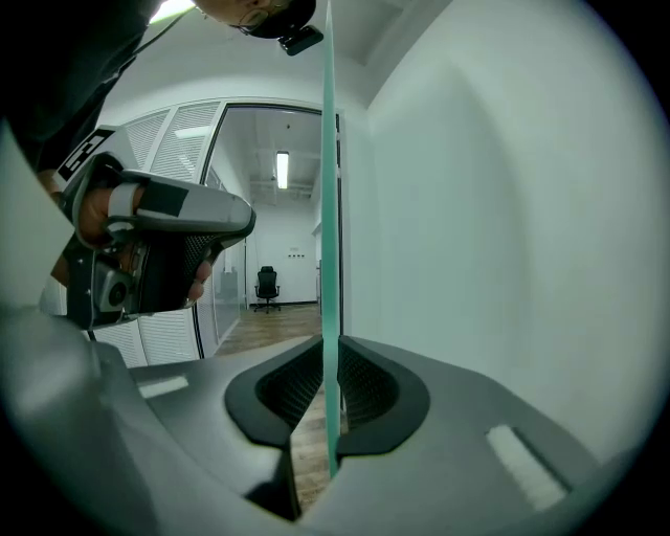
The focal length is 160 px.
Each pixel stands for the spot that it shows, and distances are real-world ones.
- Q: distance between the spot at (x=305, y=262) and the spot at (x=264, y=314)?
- 1.63 meters
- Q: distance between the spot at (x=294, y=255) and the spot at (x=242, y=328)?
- 2.13 meters
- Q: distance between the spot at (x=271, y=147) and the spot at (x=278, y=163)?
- 0.78 meters
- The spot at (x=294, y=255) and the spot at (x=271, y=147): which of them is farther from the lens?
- The spot at (x=294, y=255)
